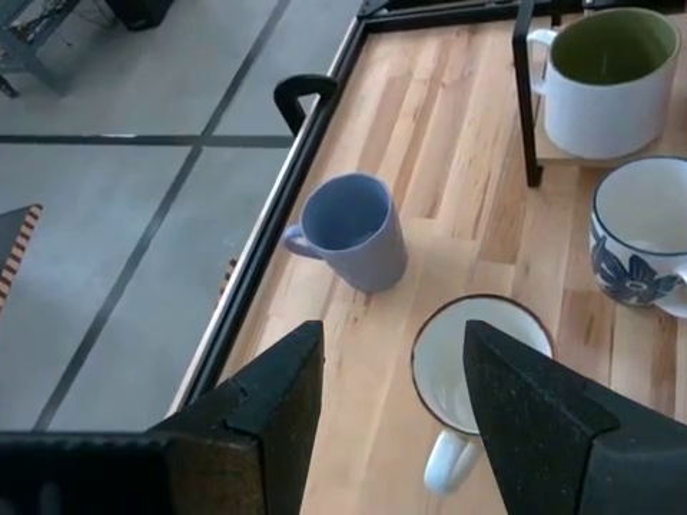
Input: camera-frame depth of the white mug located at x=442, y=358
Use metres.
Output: 0.314m
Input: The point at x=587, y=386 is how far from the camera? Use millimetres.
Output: 72mm
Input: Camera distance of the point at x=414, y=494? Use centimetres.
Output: 37.3cm
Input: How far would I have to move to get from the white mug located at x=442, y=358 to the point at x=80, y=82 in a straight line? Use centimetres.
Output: 348.7cm
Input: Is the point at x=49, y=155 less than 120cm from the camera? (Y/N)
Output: N
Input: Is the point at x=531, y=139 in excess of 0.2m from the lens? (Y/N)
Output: Y
